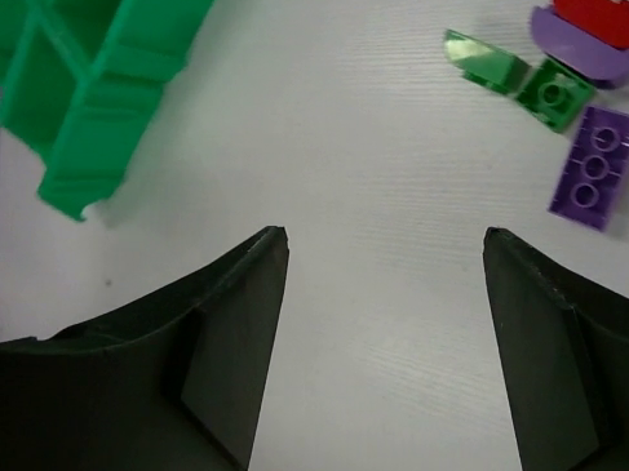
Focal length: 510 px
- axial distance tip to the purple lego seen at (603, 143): 0.108 meters
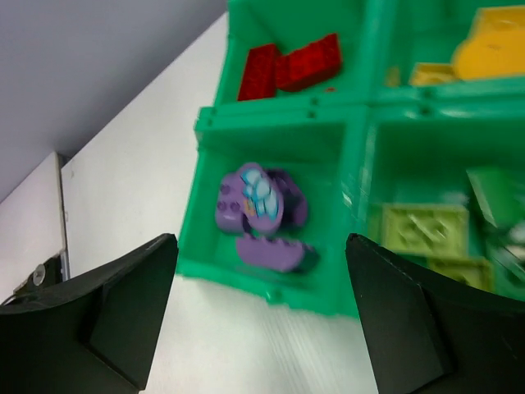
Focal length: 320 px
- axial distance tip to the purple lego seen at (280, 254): 0.041 meters
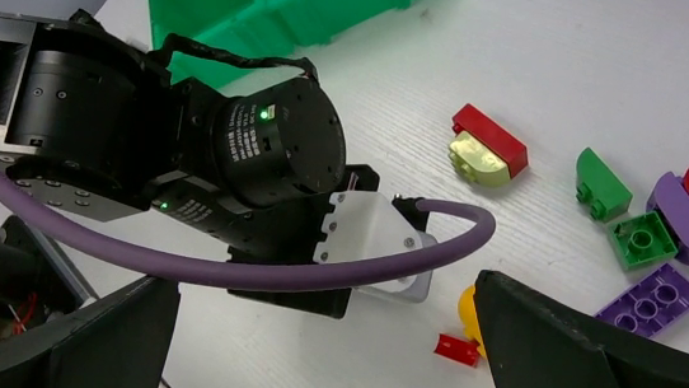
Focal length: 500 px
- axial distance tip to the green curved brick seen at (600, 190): 0.160 meters
